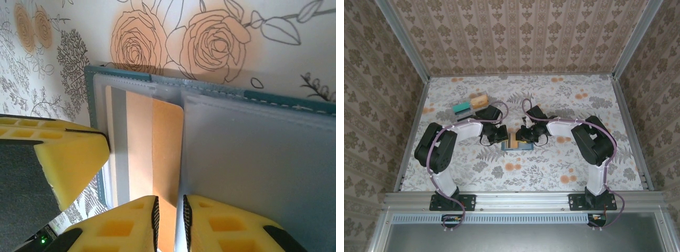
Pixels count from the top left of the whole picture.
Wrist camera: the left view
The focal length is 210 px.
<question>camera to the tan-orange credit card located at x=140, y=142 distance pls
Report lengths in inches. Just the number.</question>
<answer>4.0</answer>
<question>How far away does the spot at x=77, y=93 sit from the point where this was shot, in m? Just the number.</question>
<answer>0.150</answer>
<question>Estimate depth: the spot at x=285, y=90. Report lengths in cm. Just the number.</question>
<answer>6.2</answer>
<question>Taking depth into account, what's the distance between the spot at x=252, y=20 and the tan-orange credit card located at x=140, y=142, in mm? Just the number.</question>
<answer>69</answer>
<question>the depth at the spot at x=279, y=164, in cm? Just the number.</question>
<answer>6.2</answer>
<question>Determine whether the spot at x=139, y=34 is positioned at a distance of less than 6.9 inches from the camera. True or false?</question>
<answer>true</answer>
